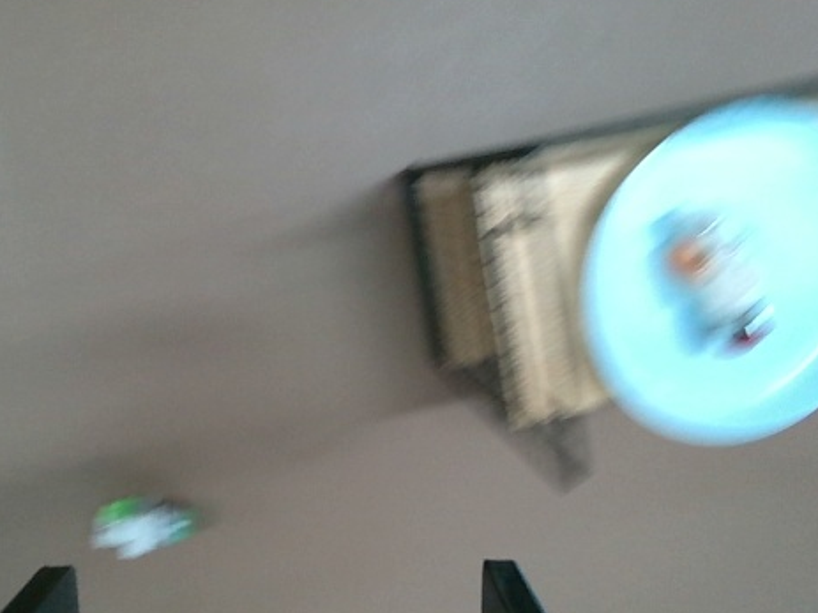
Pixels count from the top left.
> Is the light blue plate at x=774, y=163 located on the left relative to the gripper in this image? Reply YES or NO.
NO
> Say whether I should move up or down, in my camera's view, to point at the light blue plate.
up
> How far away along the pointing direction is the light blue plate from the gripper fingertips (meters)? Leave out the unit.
0.224
